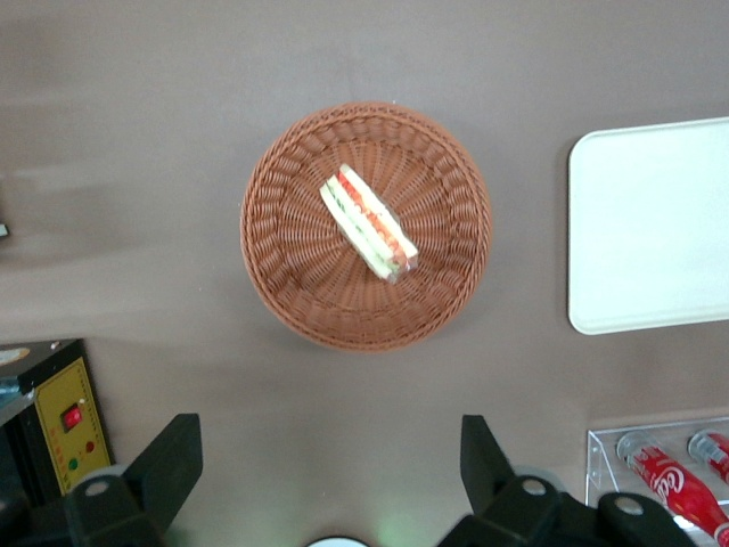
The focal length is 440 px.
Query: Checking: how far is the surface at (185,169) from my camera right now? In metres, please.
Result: 0.546 metres.
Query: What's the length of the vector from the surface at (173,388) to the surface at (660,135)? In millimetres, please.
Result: 721 millimetres.
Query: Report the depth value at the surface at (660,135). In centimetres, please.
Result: 54.8 centimetres.
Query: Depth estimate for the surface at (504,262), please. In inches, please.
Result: 23.0 inches.
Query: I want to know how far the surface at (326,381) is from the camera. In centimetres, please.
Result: 61.9 centimetres.
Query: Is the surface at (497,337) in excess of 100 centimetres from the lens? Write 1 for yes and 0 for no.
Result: 0
